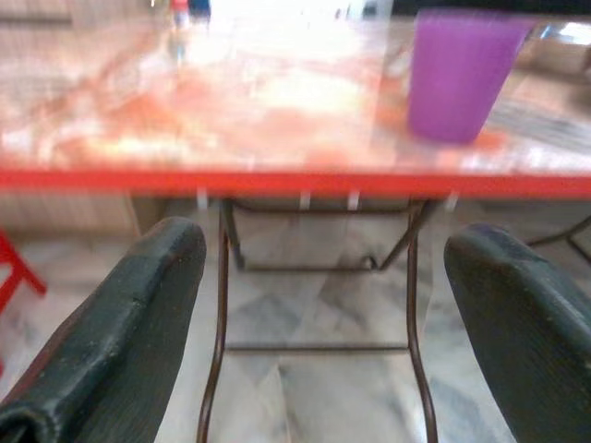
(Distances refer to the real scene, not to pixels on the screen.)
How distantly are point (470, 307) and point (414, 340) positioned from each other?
803mm

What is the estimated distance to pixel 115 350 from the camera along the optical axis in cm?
5.6

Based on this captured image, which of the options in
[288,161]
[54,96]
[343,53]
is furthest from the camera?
[343,53]

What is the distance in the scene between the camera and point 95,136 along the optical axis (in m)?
0.249

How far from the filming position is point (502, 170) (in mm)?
243

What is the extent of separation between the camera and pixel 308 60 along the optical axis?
1.506ft

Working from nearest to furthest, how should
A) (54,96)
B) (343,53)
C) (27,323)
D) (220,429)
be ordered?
(54,96), (343,53), (220,429), (27,323)

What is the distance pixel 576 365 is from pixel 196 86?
0.359 meters

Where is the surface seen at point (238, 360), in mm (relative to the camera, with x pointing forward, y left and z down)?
(950, 148, 349)

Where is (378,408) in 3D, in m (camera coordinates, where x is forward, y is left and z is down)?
(0.853, -0.184, 0.424)

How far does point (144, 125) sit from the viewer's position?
10.69 inches

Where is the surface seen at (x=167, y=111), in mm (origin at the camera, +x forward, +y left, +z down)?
(296, 102, -88)

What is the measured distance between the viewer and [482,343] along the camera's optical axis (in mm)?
85

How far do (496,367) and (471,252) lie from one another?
0.084 feet

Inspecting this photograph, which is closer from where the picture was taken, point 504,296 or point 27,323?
point 504,296

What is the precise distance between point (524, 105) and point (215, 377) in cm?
72.0

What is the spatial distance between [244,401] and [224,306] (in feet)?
0.761

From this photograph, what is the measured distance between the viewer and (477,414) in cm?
84.5

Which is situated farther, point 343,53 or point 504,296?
point 343,53

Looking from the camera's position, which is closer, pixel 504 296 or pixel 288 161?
pixel 504 296

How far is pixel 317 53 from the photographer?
0.493m

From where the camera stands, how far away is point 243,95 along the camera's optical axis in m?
0.334

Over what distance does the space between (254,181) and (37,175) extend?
5.40 inches
